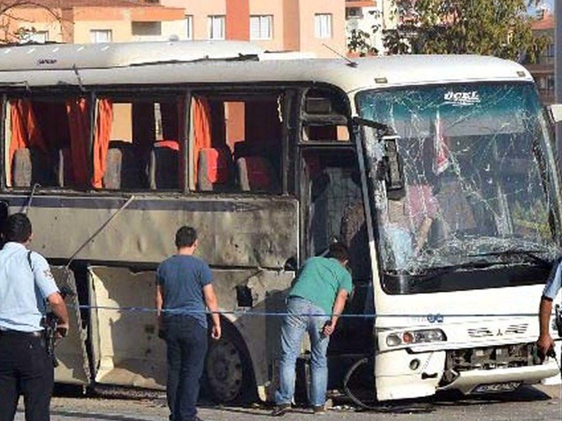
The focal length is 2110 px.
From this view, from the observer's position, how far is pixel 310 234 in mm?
19924

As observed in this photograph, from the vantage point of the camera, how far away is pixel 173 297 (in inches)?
726

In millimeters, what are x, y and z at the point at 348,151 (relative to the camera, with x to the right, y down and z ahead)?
(626, -546, 19688)

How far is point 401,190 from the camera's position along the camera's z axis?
19.4 meters

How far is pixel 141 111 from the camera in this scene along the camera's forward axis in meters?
21.4

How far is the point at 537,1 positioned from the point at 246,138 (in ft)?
94.0

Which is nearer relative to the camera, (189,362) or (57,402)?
(189,362)

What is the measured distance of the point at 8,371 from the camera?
42.1ft

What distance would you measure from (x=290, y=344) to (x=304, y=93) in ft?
7.98

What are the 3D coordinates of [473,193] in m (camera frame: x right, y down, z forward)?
(1.78, -0.16, 19.66)

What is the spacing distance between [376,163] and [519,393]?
3234 mm

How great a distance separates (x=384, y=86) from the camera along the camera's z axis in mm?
19686

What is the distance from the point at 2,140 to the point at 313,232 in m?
4.11

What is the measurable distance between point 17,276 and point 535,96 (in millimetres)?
8496

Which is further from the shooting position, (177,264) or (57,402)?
(57,402)

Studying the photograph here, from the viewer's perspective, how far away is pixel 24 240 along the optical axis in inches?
517

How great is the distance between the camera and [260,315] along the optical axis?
19952 mm

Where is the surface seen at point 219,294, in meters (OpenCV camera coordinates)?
(-0.59, 0.82, 20.41)

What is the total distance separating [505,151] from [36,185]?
16.6 feet

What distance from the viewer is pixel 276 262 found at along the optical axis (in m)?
20.0
